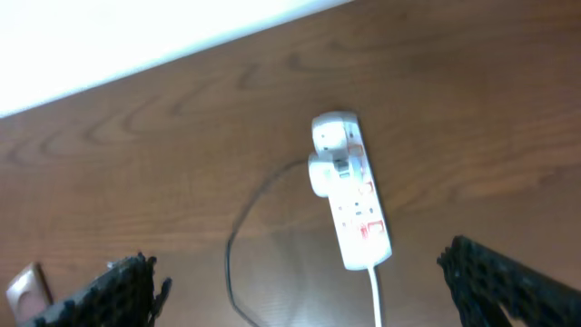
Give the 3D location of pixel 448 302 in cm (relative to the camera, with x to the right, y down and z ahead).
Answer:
(20.8, 18.1, 37.9)

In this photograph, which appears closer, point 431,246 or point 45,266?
point 431,246

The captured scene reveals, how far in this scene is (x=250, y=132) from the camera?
0.49 meters

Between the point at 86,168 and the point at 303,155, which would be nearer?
the point at 303,155

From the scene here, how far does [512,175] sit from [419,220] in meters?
0.13

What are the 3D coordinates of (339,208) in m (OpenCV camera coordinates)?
(0.072, 0.064, 0.409)

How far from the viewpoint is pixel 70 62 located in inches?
20.38

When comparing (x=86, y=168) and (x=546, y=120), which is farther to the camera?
(x=86, y=168)

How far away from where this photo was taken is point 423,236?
0.40 metres

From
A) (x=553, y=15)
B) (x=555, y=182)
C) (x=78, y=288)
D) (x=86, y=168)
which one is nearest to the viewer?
(x=555, y=182)

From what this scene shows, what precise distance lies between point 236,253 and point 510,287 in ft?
1.40

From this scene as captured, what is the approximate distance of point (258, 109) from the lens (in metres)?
0.50

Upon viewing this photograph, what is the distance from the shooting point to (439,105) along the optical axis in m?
0.43

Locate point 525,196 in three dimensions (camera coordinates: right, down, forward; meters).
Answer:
(0.312, 0.045, 0.383)

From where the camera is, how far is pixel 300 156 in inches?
18.26

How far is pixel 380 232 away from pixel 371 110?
184 millimetres

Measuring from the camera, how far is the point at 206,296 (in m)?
0.46

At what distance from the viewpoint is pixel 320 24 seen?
1.641 feet

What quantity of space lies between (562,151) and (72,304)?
1.705 feet

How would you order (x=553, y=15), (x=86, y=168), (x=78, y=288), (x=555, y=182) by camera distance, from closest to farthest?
1. (x=555, y=182)
2. (x=553, y=15)
3. (x=78, y=288)
4. (x=86, y=168)

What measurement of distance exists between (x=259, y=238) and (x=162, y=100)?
1.032 ft

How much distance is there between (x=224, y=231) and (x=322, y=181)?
0.19m

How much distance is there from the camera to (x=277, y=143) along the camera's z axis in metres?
0.48
